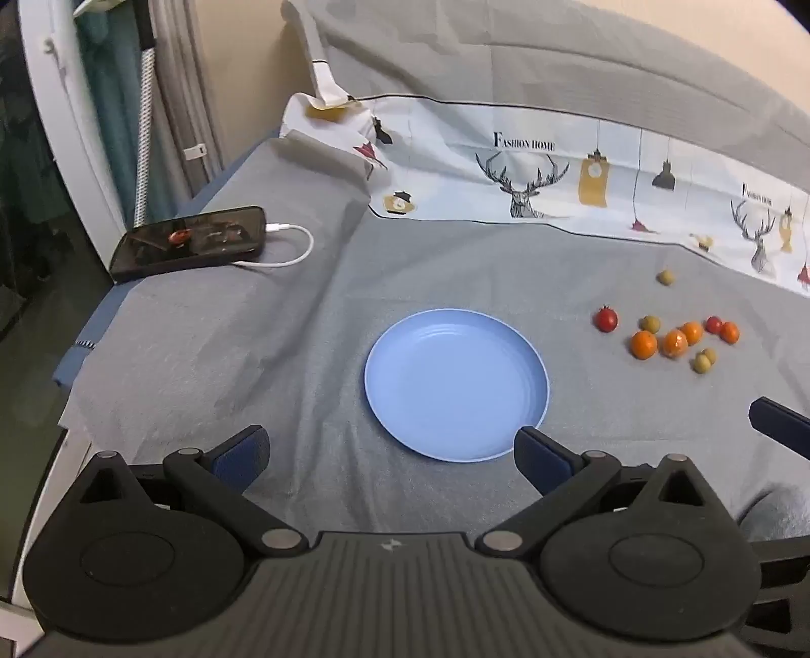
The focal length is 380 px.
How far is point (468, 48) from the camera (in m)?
0.520
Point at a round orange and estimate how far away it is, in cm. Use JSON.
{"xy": [642, 343], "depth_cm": 41.7}
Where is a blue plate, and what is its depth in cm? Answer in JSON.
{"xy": [454, 380], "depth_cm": 40.8}
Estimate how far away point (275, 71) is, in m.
0.732
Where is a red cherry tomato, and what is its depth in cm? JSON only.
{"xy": [606, 321], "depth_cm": 45.2}
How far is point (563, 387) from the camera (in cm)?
40.5
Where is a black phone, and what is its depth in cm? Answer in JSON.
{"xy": [223, 236], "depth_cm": 31.8}
